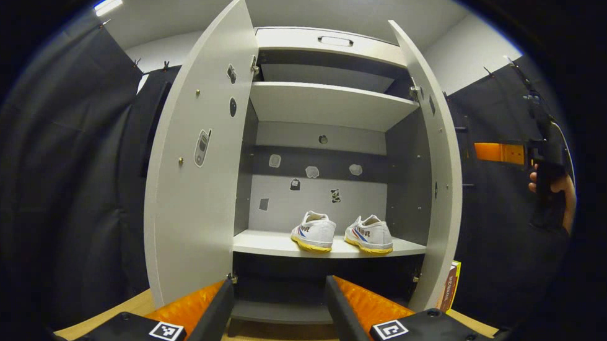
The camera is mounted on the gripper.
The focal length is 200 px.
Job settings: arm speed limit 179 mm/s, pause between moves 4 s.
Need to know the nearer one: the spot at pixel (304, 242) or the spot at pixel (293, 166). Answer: The spot at pixel (304, 242).
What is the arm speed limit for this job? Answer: 179 mm/s
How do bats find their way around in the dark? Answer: Most bats use echolocation, making high-pitched calls and listening for the echoes.
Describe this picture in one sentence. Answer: A wide-angle view shows an open white cabinet with a pair of white shoes on a shelf, orange gripper fingers in the foreground, and dark curtains on either side.
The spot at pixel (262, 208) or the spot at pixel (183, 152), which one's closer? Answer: The spot at pixel (183, 152).
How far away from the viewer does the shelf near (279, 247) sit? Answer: 40.4 centimetres.
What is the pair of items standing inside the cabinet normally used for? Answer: They are shoes, worn to protect and support the feet when walking or exercising.
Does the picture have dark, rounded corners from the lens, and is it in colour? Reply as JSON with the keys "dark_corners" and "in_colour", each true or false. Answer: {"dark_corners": true, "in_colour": true}
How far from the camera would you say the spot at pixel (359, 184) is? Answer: 70.7 centimetres.
